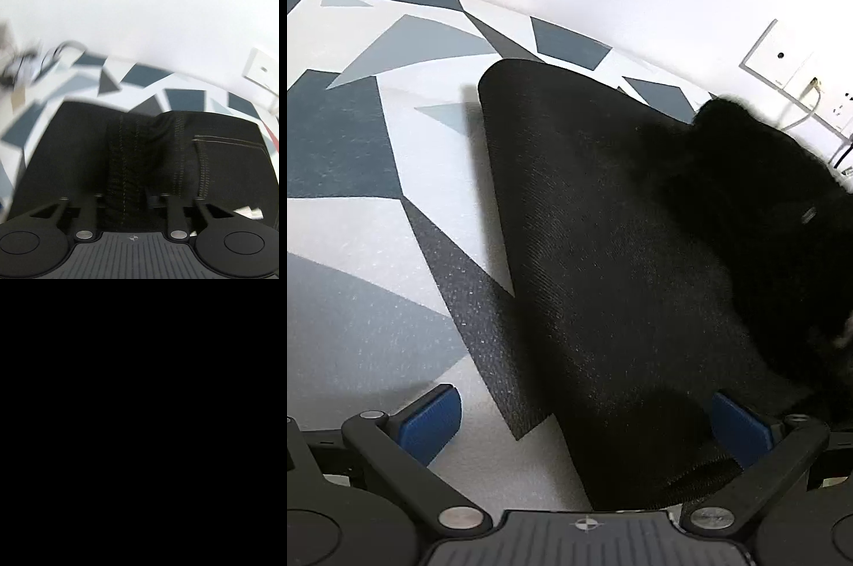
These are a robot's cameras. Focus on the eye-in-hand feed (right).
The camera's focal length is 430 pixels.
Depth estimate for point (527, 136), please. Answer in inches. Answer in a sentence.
The depth of point (527, 136) is 8.8 in.

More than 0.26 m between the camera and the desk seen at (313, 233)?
no

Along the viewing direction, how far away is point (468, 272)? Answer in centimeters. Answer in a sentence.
The z-distance from the camera to point (468, 272) is 19.8 cm.

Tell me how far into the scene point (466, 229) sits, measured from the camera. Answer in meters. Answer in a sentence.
The distance from the camera to point (466, 229) is 0.213 m.

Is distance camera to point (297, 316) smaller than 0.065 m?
no

